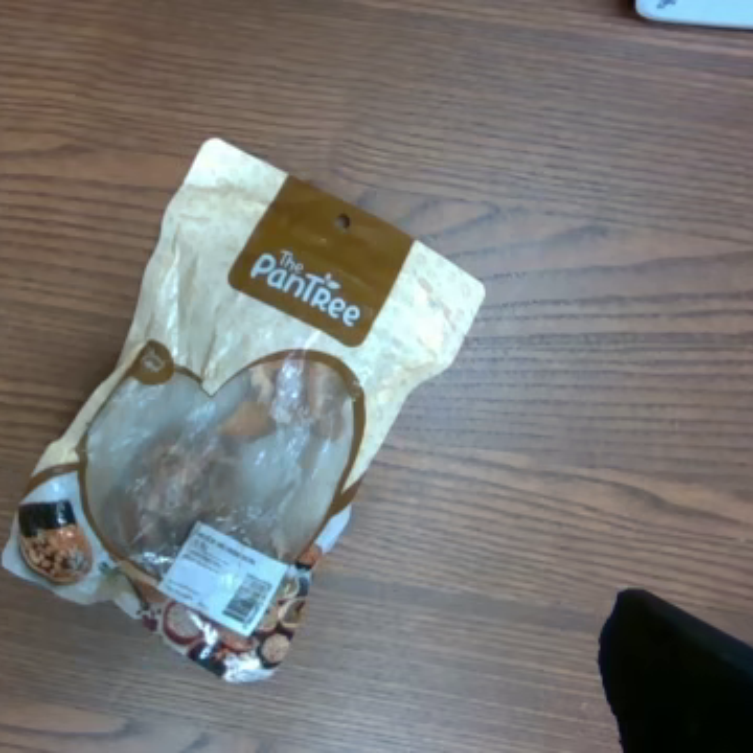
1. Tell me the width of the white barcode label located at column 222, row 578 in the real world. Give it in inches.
Around 1.9 in.
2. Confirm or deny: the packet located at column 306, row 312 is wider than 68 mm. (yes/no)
Yes.
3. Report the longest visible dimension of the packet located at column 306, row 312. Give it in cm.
Around 21.7 cm.
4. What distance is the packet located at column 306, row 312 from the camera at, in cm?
Around 30.6 cm.
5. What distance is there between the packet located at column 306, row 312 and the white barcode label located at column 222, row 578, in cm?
Around 12.6 cm.
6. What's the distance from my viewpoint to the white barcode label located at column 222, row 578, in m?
Around 0.308 m.
